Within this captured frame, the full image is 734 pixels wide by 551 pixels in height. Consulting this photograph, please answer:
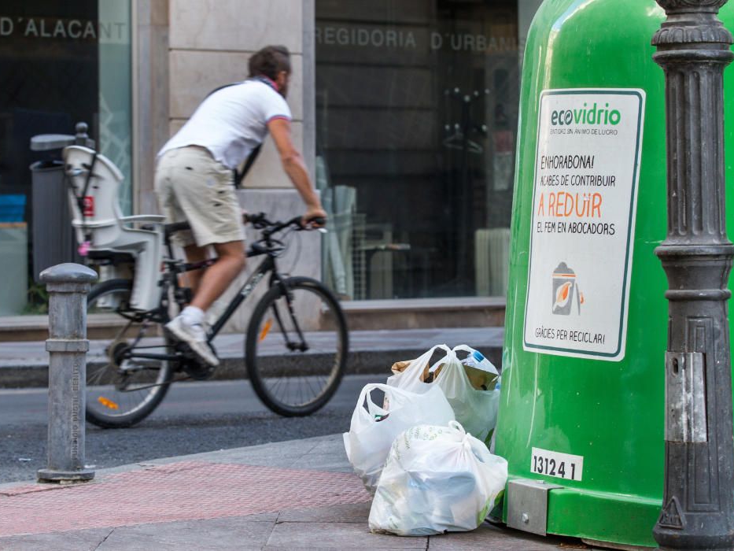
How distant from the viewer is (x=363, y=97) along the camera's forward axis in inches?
495

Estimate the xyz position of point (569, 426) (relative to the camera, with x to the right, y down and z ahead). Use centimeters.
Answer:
(60, 45, 396)

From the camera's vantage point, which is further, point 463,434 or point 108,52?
point 108,52

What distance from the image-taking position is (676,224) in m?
3.35

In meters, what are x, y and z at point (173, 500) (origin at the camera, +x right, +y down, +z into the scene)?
(-0.69, 0.81, 4.76)

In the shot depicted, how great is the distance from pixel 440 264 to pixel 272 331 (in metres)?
5.82

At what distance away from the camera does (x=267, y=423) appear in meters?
7.07

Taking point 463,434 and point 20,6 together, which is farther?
point 20,6

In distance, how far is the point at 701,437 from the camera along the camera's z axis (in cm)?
334

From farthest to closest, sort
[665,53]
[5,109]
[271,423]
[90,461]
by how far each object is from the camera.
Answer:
[5,109] → [271,423] → [90,461] → [665,53]

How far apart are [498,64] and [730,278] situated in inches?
373

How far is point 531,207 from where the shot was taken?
4.13 m

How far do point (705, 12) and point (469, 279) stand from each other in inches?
376

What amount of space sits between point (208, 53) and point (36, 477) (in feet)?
21.1

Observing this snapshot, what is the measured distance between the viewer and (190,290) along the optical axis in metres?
6.85

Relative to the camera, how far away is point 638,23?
3822mm

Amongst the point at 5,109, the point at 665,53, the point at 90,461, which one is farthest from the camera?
the point at 5,109

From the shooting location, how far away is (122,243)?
6890 mm

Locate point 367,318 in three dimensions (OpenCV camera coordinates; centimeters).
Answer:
(0, 39, 1209)

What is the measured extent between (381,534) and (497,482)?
0.39m

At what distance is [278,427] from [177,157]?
4.89ft

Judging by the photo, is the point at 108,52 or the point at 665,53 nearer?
the point at 665,53

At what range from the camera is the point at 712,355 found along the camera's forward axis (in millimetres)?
3329
